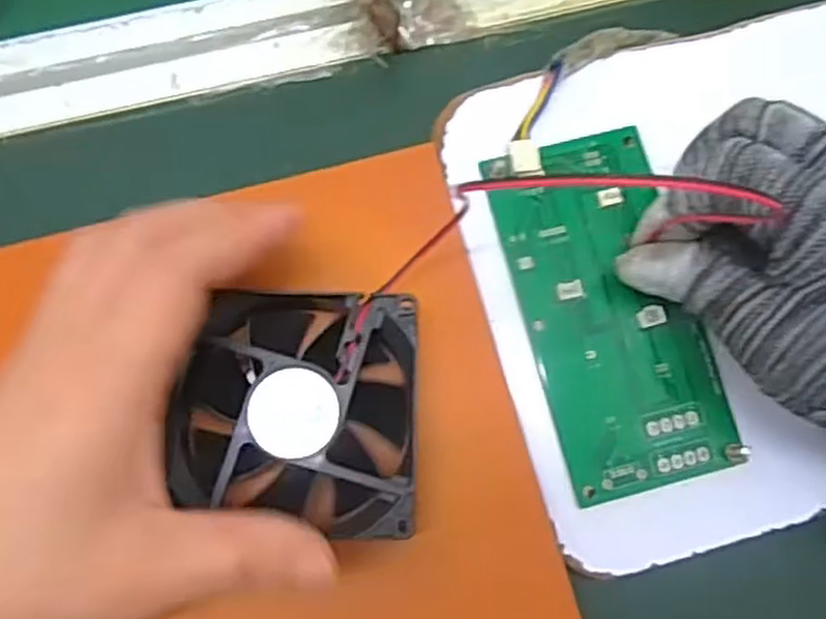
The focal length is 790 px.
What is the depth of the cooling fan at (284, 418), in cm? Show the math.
Opposite edges: (166, 415), (415, 413)
Actual size ≈ 8.5 cm
Size in the image = √((415 - 166)² + (415 - 413)²) = 249 px
Distance = focal length × actual size / size in the image = 790 × 8.5 / 249 = 27.0 cm
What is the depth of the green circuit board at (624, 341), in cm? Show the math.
Opposite edges: (561, 142), (665, 485)
Actual size ≈ 13.5 cm
Size in the image = √((665 - 561)² + (485 - 142)²) = 358 px
Distance = focal length × actual size / size in the image = 790 × 13.5 / 358 = 29.8 cm
